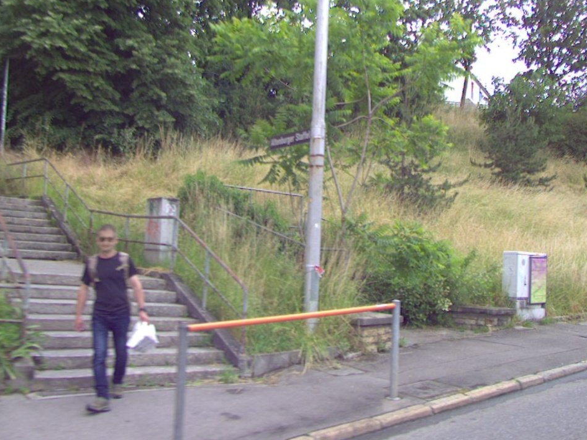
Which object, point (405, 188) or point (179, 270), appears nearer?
point (179, 270)

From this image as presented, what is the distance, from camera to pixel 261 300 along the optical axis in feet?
29.8

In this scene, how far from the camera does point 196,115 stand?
20783mm

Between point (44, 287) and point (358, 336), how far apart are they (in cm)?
426

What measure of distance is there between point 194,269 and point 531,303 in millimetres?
6556

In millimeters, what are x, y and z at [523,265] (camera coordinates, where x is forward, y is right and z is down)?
(11705, 4336, 822)

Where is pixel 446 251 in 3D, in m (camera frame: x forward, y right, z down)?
(11.73, 2.89, 0.57)

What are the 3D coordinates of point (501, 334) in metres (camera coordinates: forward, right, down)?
(10.02, 3.37, 1.80)

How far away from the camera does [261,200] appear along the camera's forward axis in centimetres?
1514

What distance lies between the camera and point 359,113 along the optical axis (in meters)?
10.4

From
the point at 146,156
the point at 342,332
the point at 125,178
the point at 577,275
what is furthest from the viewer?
the point at 146,156

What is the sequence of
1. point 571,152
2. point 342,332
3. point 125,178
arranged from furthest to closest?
point 571,152 → point 125,178 → point 342,332

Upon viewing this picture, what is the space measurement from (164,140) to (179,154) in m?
0.64

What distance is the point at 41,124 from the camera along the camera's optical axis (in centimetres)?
1939

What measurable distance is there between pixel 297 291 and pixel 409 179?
436 inches

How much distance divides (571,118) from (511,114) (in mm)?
11515

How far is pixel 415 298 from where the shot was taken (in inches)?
433

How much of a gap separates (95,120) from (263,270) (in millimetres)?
12219

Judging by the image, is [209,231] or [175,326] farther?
[209,231]

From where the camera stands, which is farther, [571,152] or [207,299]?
[571,152]

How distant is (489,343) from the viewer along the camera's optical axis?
9269 millimetres

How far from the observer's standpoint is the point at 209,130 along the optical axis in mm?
25487

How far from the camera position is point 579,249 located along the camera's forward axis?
50.7 ft
